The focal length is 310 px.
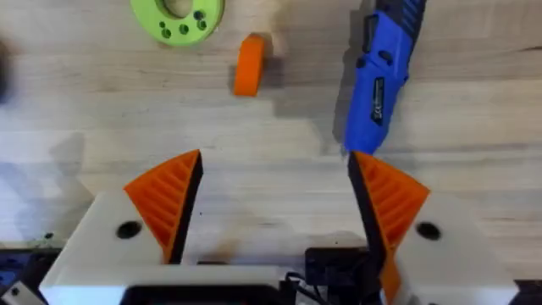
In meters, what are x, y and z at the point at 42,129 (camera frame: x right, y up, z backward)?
(-0.291, 0.023, -0.388)

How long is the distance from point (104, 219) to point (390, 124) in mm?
327

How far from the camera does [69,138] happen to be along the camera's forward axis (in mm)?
392

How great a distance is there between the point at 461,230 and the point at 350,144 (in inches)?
9.01

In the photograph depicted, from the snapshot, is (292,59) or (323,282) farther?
(323,282)

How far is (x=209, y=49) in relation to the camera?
338mm

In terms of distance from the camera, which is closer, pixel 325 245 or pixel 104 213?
pixel 104 213

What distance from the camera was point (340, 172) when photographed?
0.40 meters

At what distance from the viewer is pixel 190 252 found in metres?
0.48

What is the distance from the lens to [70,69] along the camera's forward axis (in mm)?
352

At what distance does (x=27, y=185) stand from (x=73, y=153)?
9.5 cm

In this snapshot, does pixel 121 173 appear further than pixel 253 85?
Yes

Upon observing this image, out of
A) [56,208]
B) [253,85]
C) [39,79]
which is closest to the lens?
[253,85]

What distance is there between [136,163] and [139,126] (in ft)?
0.18

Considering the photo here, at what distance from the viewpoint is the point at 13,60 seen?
350 mm

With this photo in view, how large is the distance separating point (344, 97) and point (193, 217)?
0.878ft

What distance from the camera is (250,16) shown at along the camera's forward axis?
32.1cm

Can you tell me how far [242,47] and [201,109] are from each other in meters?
0.11

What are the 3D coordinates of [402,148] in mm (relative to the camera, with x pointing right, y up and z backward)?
(159, -1, -384)

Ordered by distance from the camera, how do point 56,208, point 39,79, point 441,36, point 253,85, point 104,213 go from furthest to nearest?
1. point 56,208
2. point 39,79
3. point 441,36
4. point 253,85
5. point 104,213

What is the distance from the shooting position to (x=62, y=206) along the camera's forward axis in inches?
17.43

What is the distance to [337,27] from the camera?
32.3cm

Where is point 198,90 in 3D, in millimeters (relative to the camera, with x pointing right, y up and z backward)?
(-88, 66, -359)
